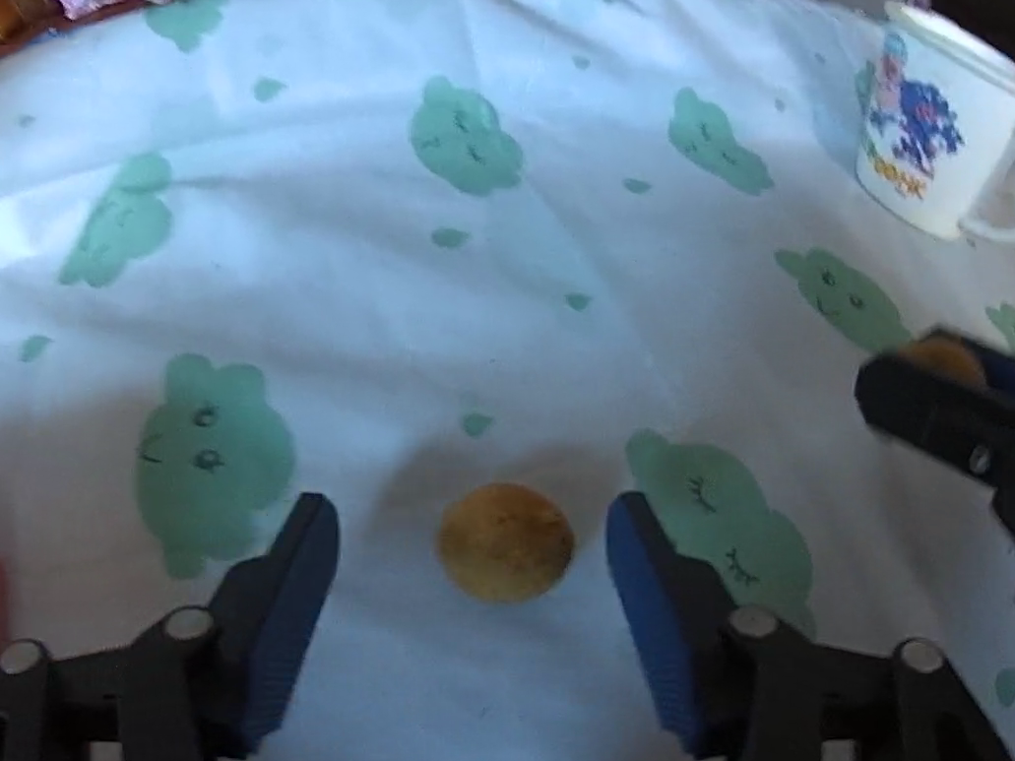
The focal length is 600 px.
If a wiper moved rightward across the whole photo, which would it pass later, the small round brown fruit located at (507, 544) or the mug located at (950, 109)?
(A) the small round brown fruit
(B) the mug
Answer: (B) the mug
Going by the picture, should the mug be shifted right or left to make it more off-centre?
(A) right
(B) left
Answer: (A) right
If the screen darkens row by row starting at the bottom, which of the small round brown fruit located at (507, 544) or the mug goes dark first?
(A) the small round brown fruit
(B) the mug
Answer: (A) the small round brown fruit
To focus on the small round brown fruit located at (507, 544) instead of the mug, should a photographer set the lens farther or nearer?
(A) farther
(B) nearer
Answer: (B) nearer
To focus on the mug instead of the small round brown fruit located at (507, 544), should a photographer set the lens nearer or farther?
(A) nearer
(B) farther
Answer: (B) farther
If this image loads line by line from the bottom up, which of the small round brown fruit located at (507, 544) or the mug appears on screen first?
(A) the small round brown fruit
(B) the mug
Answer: (A) the small round brown fruit
